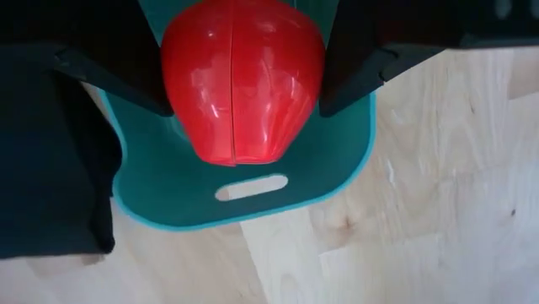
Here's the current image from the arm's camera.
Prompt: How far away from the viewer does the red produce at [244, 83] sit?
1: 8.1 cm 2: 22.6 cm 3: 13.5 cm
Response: 1: 8.1 cm

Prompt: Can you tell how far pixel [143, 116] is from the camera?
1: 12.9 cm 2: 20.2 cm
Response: 1: 12.9 cm

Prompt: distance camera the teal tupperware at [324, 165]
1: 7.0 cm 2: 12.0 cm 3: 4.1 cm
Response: 2: 12.0 cm

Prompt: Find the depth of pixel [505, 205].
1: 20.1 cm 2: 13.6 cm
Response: 1: 20.1 cm

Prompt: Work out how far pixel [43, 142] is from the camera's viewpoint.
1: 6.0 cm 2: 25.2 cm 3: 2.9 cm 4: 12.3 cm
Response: 4: 12.3 cm

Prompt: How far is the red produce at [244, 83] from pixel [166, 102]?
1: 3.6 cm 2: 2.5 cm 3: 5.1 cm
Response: 1: 3.6 cm

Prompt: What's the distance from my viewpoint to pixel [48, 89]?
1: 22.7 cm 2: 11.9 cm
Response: 2: 11.9 cm

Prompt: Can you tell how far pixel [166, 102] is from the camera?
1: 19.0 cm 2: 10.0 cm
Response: 2: 10.0 cm

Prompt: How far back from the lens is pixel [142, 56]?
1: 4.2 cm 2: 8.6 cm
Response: 2: 8.6 cm

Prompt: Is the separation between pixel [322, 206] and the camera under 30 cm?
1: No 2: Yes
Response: 2: Yes

